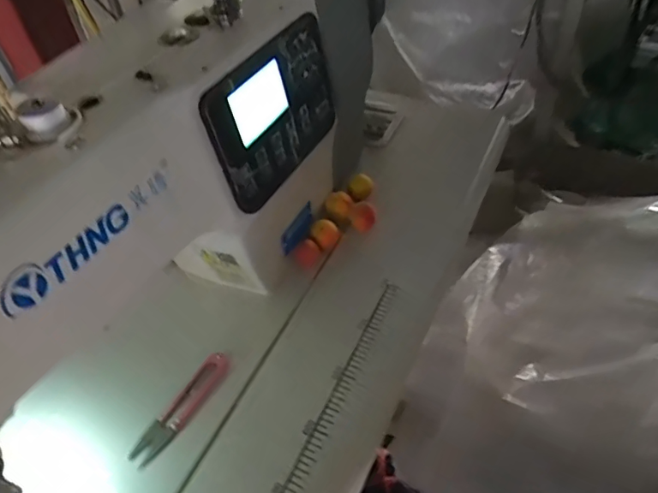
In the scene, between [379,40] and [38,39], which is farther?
[379,40]

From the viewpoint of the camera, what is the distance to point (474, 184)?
822 millimetres

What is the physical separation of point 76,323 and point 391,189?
53.3cm

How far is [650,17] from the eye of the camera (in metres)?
1.406

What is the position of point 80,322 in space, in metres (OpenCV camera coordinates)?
(-0.226, 0.069, 0.477)

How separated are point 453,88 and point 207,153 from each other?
131.5 cm

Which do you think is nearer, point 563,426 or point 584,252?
point 563,426

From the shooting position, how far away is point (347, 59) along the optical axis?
0.514 meters

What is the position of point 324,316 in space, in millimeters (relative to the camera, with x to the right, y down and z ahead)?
(-4, 65, 487)

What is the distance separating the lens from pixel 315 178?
51.7cm

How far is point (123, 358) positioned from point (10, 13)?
2.330 feet

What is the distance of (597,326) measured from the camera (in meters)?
0.769

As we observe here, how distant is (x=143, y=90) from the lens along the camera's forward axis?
12.93 inches

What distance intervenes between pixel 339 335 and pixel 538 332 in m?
0.443

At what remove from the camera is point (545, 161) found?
1.162 metres

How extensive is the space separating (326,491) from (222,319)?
18.3cm

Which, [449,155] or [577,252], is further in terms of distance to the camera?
[577,252]

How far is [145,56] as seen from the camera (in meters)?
0.349

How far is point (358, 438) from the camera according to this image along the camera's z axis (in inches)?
15.56

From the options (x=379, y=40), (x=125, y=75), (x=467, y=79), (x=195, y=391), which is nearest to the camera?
(x=125, y=75)

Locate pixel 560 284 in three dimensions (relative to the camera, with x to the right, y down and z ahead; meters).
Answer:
(0.374, 0.062, 0.846)

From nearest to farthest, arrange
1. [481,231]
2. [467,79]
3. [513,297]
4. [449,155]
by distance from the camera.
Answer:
1. [449,155]
2. [513,297]
3. [481,231]
4. [467,79]

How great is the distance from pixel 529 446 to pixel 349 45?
54.7 centimetres
